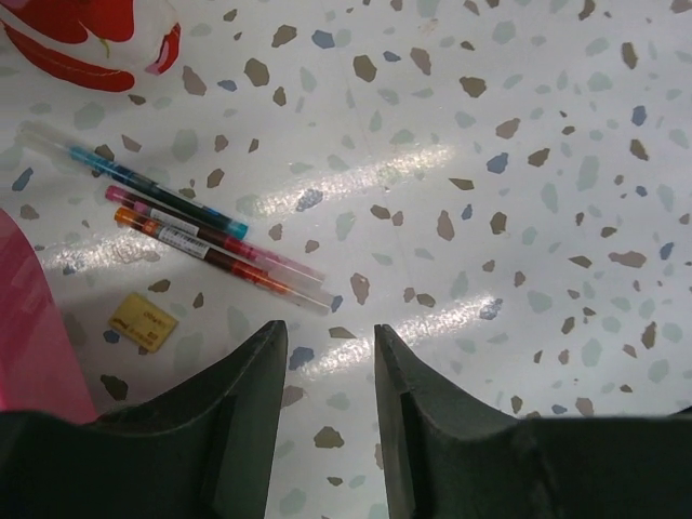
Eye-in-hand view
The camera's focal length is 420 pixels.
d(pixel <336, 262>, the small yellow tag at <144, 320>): 12 cm.
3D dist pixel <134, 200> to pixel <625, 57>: 36 cm.
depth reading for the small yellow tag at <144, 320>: 25 cm.
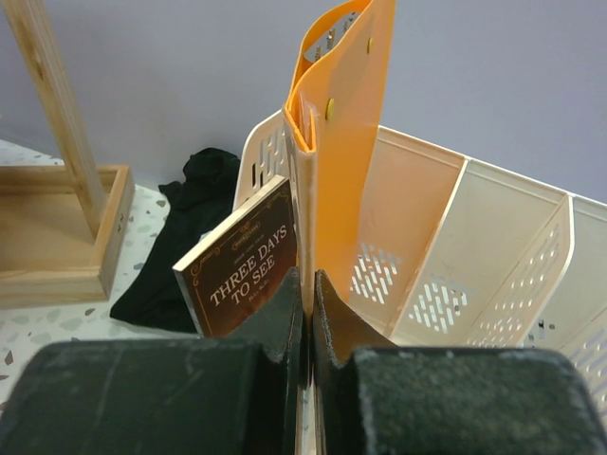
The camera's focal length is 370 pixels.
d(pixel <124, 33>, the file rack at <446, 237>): 51 cm.
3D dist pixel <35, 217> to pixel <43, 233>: 4 cm.
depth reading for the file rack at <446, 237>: 34 cm.
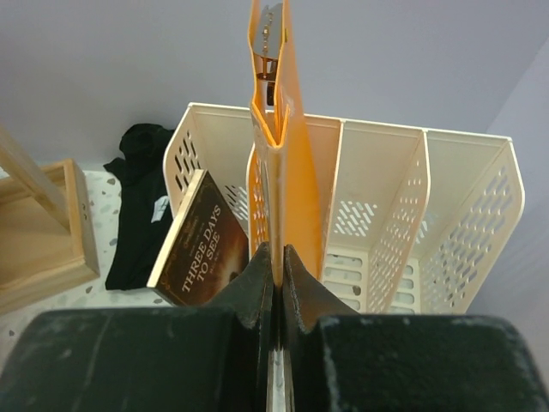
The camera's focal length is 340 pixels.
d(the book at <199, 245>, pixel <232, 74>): 27 cm.
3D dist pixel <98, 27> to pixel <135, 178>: 25 cm.
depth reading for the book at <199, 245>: 38 cm.
